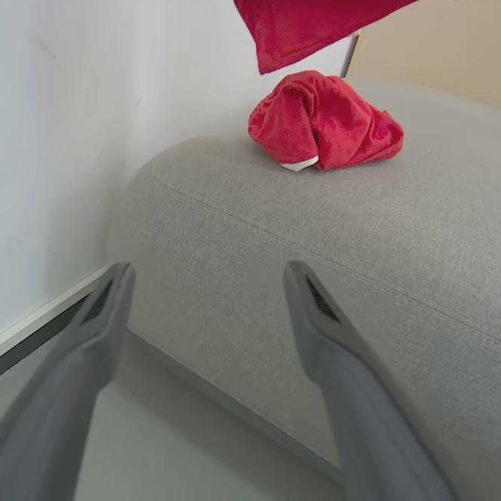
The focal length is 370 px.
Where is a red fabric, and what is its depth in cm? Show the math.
Pixel: (315, 120)
Opposite edges: (304, 160), (354, 92)
Size in the image = √((354 − 304)² + (160 − 92)²) = 84 px
True size ≈ 9.7 cm
Distance = focal length × true size ÷ size in the image = 370 × 9.7 ÷ 84 = 42.7 cm
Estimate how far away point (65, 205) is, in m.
0.538
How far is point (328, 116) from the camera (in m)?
0.419
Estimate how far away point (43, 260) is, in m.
0.547
